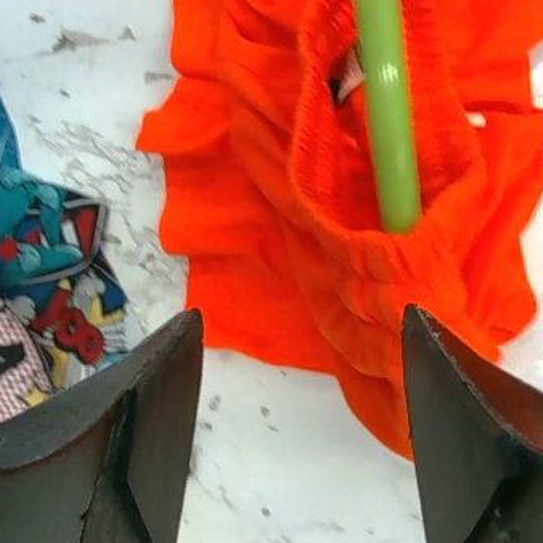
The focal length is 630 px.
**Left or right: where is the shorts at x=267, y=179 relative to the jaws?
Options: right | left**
left

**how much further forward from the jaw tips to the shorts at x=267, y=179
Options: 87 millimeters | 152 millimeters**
152 millimeters

